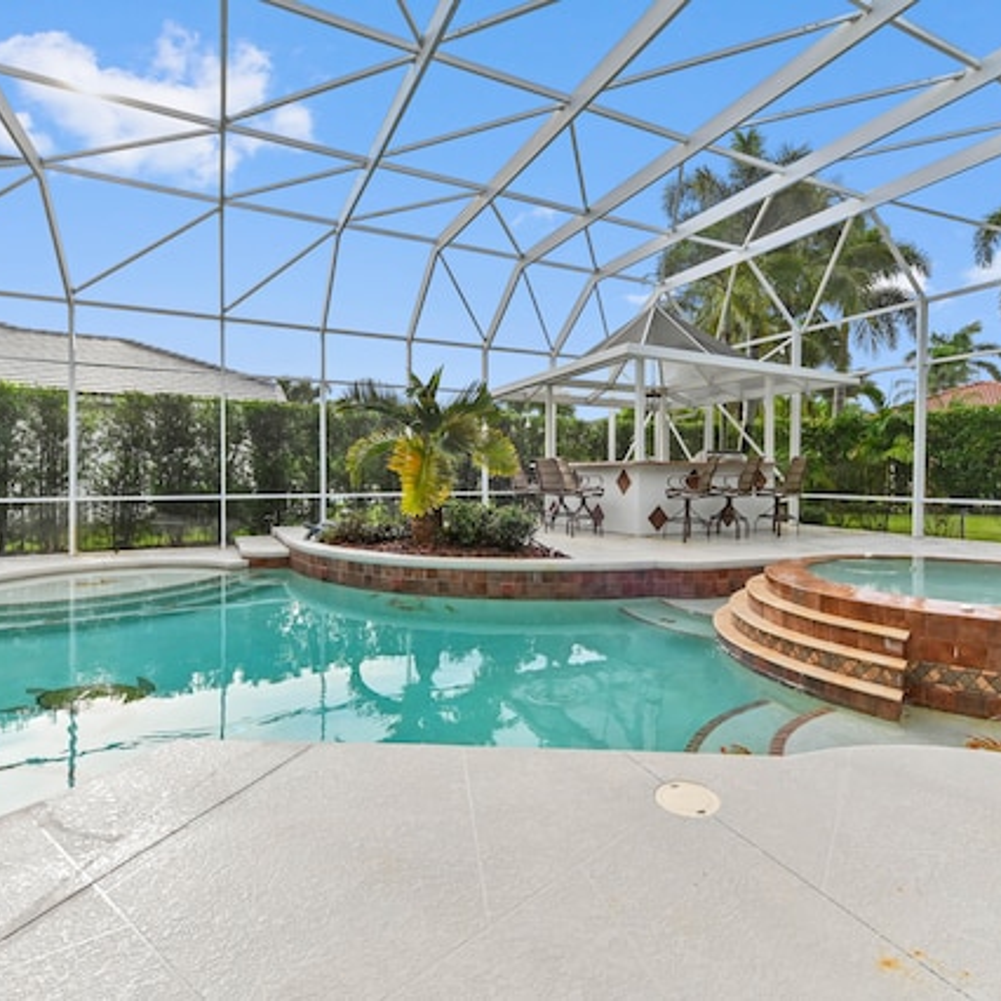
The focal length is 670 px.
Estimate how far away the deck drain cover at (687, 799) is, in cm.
251.9
